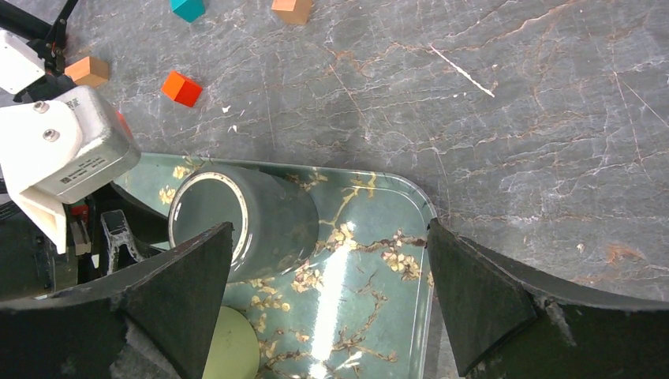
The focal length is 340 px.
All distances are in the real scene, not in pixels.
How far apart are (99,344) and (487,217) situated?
24.4 cm

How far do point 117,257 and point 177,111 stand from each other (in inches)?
9.60

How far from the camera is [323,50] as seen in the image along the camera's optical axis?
0.318 meters

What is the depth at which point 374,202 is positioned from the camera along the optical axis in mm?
280

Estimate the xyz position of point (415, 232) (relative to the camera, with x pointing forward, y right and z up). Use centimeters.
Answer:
(26.5, 6.4, -3.2)

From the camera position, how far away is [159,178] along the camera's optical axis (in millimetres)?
379

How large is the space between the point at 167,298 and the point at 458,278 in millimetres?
88

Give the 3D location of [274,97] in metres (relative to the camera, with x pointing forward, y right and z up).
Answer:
(0.334, -0.057, 0.091)

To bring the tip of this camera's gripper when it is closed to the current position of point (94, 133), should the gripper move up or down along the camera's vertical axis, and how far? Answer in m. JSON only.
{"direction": "up", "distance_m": 0.041}

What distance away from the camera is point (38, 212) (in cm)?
14.7

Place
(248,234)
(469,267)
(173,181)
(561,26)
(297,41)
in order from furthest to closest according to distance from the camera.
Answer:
(173,181), (297,41), (561,26), (248,234), (469,267)

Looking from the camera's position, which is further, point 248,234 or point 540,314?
point 248,234

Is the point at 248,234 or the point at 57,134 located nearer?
the point at 57,134

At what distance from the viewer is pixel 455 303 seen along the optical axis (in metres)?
0.114

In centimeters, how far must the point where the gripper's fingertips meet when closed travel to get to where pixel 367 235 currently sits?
13.5

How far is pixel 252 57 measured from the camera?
1.150 ft

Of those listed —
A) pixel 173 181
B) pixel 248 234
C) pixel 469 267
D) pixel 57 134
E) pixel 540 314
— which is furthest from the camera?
pixel 173 181

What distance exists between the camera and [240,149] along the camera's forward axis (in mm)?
345

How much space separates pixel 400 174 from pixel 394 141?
2.8 cm

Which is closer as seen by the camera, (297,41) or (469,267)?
(469,267)

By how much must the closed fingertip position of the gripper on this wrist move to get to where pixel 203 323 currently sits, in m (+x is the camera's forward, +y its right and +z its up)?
(-0.035, -0.042, -0.028)

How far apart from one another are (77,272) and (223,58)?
0.262m

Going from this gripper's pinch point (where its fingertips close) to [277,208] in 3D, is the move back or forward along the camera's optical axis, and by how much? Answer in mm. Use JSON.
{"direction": "forward", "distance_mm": 94}

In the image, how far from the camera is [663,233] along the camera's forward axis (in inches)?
8.28

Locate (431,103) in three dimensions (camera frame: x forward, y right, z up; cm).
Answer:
(27.4, 8.0, 7.0)

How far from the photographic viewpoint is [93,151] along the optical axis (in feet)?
0.475

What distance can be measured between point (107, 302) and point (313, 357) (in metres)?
0.251
